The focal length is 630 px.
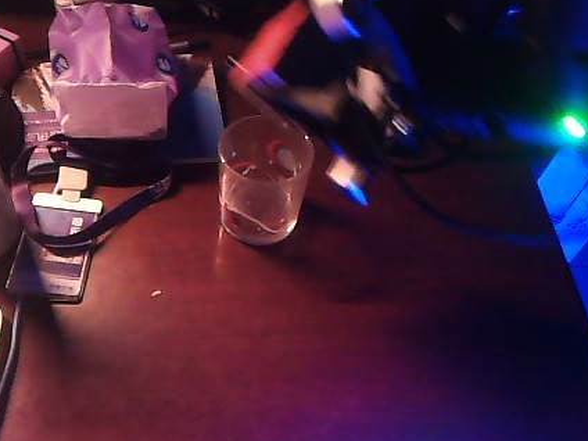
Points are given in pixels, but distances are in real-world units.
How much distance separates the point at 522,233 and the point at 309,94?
318 millimetres

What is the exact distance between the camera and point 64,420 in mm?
459

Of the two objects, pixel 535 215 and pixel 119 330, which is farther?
pixel 535 215

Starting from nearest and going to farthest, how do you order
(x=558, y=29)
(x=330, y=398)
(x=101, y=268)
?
(x=558, y=29) < (x=330, y=398) < (x=101, y=268)

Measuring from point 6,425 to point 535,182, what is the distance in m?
0.54

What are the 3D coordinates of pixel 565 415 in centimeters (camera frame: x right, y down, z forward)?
(21.5, 15.5, 51.0)

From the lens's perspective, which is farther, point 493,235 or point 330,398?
point 493,235

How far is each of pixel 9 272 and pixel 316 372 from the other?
0.27m

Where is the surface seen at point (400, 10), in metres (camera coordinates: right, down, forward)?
(0.055, -0.110, 0.336)

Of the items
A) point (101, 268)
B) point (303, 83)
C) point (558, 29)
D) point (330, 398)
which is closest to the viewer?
point (558, 29)

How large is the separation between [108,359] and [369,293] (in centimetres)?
22.9

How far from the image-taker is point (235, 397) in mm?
487

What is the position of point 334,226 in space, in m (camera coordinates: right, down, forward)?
(0.039, 0.006, 0.598)

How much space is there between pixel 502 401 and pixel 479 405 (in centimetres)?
2.1

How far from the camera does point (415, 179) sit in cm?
64.5

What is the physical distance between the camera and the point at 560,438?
0.50 m

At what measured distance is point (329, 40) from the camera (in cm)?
42.4

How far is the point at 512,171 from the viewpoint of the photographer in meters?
0.67

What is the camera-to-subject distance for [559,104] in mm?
327

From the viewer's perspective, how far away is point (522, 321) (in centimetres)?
56.0

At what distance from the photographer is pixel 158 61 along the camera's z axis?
618 mm

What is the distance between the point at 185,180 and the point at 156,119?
64 mm

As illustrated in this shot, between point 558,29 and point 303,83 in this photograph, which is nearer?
point 558,29
